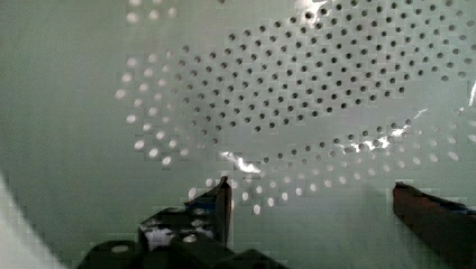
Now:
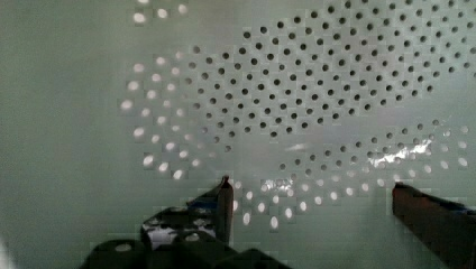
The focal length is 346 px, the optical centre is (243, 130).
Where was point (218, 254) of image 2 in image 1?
on the gripper
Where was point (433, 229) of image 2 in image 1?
on the gripper
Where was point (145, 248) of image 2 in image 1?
on the gripper
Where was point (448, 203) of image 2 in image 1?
on the gripper
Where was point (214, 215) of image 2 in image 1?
on the gripper
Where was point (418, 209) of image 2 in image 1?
on the gripper
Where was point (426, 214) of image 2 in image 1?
on the gripper
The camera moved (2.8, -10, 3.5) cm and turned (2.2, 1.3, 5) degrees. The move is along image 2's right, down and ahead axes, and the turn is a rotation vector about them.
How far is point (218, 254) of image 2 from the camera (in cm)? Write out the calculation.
In image 1: it moves with the camera, so can't triangulate
Estimated depth ≈ 9.2 cm
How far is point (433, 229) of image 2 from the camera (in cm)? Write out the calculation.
In image 1: it moves with the camera, so can't triangulate
Estimated depth ≈ 13.8 cm
